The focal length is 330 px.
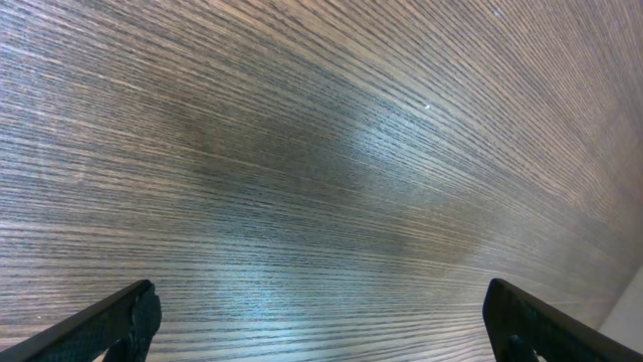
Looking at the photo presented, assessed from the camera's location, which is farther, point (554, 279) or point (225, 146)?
point (554, 279)

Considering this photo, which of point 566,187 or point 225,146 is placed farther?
point 566,187

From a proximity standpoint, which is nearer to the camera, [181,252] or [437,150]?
[181,252]

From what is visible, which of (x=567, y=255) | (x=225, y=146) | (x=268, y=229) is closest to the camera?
(x=225, y=146)

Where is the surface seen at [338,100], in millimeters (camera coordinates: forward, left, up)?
(139, -7, 35)

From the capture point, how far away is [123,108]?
0.329 ft

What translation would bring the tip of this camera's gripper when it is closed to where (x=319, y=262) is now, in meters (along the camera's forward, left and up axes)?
(0.076, 0.000, -0.009)

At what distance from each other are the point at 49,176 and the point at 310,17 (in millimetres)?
100

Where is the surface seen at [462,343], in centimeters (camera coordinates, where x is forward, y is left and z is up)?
(31.8, -13.8, -15.9)

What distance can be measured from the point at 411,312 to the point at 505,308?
0.559 ft

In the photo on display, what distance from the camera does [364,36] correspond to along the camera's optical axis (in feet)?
0.441

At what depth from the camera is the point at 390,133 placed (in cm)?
16.2

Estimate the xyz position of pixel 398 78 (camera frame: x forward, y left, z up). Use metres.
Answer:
(0.152, -0.036, 0.048)

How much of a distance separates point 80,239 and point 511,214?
0.286 metres

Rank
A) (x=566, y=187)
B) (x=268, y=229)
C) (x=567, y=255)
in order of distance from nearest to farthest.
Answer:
(x=268, y=229), (x=566, y=187), (x=567, y=255)

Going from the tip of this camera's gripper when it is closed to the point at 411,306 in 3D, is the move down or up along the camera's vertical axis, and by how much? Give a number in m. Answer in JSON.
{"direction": "down", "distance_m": 0.057}

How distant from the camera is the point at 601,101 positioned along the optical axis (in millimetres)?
274

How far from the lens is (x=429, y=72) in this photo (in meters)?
0.161

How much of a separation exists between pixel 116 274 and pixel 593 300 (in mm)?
713

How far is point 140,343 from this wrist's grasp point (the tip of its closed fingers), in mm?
49

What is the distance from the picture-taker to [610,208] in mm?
405

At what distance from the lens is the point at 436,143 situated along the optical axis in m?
0.183

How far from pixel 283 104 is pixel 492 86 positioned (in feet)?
0.440

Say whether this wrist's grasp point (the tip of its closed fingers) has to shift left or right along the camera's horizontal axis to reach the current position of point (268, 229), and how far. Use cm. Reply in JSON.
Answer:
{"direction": "left", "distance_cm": 2.3}

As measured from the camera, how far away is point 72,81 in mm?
92

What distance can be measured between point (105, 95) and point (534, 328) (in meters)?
0.130

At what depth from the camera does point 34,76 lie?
0.087 meters
